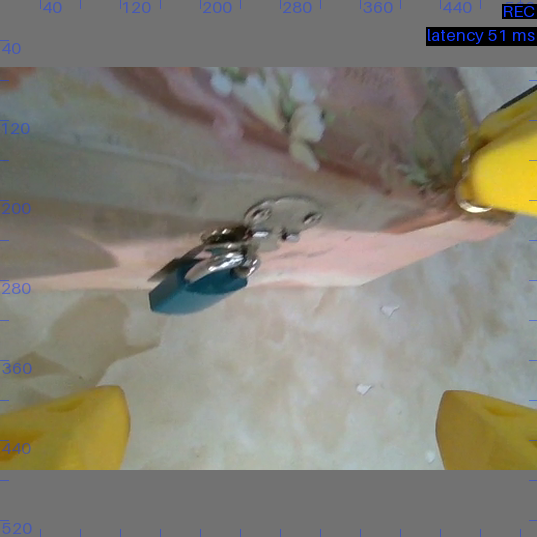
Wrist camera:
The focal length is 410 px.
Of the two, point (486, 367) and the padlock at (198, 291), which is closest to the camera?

The padlock at (198, 291)

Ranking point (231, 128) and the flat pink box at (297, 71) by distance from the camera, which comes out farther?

The flat pink box at (297, 71)

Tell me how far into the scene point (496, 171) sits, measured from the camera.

11.9 cm

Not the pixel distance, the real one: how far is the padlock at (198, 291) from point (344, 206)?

5.1 cm

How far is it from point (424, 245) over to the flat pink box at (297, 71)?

9.1 cm

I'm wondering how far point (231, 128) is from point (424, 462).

19.6 cm

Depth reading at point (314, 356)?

18.9 cm

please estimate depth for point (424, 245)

16.5 cm

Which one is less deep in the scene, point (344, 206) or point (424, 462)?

Point (344, 206)

